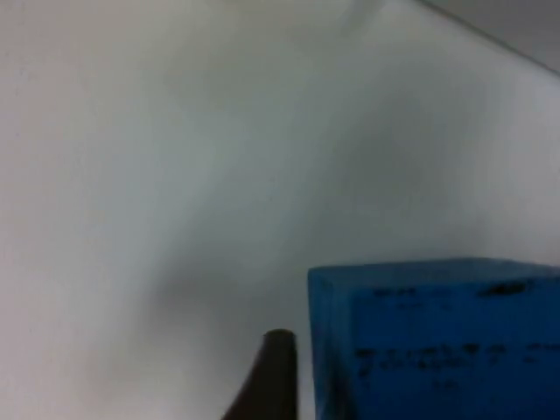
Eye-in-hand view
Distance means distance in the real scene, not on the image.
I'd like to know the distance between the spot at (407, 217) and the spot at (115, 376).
Somewhere around 3.6 inches.
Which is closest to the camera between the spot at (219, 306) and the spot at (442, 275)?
The spot at (442, 275), by the look of it.
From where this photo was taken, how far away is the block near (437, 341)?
I'd say 4.0 inches.
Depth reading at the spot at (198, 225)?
Roughly 5.7 inches from the viewpoint.
